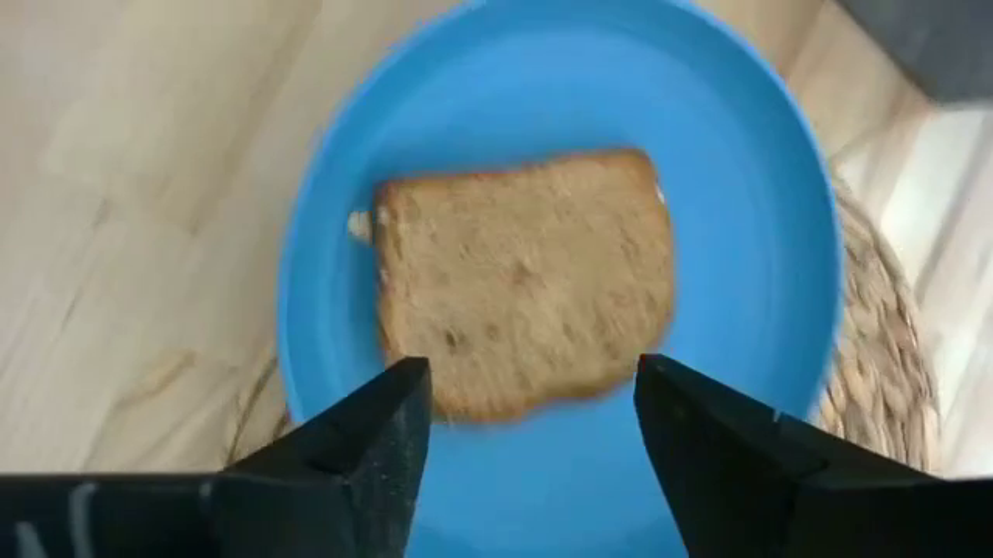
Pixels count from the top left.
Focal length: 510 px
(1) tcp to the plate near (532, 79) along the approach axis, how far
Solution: Counting only the direction the gripper points, the plate is ahead of the jaw tips by 7.2 cm.
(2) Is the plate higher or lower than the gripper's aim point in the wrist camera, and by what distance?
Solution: In end-effector coordinates, the vertical delta from the gripper's pointing axis to the plate is 6.0 cm up.
